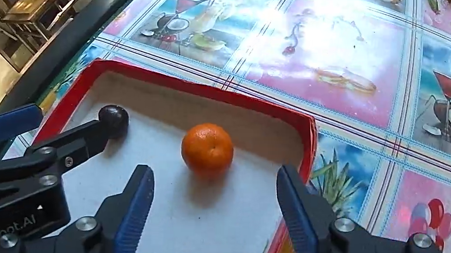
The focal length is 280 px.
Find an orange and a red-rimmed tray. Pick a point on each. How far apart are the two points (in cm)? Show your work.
Orange: pixel (208, 151), depth ≈ 16.5 cm
Red-rimmed tray: pixel (210, 241), depth ≈ 15.9 cm
Offset in the image plane ≈ 5.8 cm
Depth offset = 16.5 - 15.9 = 0.6 cm
Distance = √(offset in the image plane² + depth offset²) = √(5.8² + 0.6²) = 5.8 cm
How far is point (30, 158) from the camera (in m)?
0.097
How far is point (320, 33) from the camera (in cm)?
23.9
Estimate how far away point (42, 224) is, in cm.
8.0
